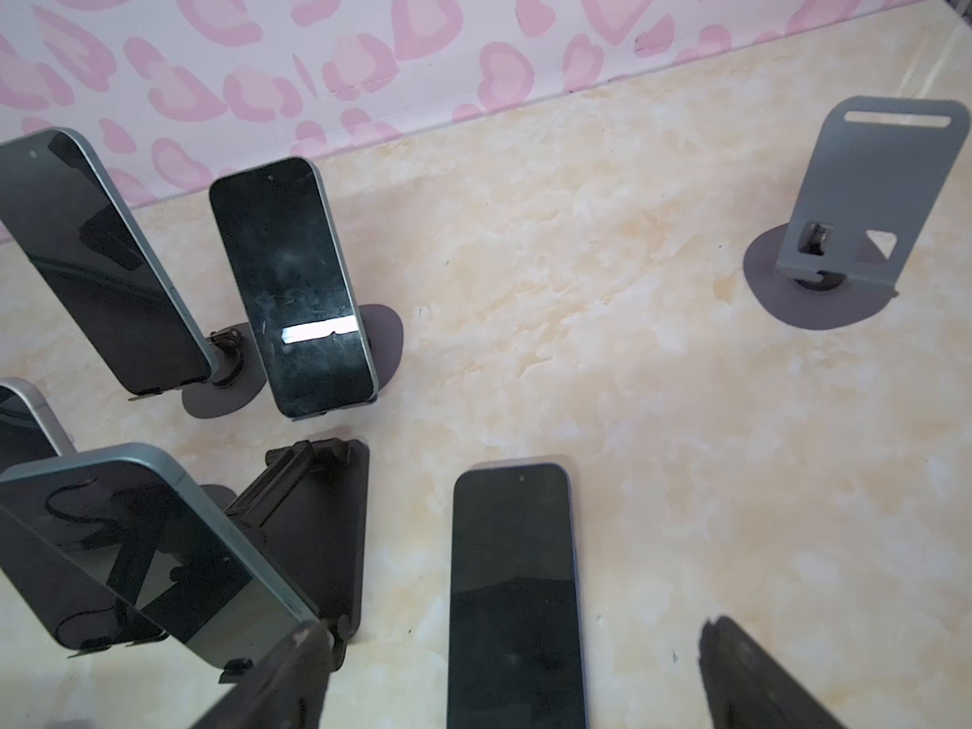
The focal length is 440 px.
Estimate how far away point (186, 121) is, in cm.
46.2
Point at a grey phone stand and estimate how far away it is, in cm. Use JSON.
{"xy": [822, 268], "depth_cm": 24.5}
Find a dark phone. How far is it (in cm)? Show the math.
Position in the image: (268, 203)
Edge pixels: (243, 304), (346, 275)
Apparent size = √((346 − 243)² + (304 − 275)²) = 107 px
Actual size ≈ 7.1 cm
Depth = focal length × actual size / apparent size = 440 × 7.1 / 107 = 29.2 cm
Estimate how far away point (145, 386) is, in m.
0.305
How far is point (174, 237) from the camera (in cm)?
46.2
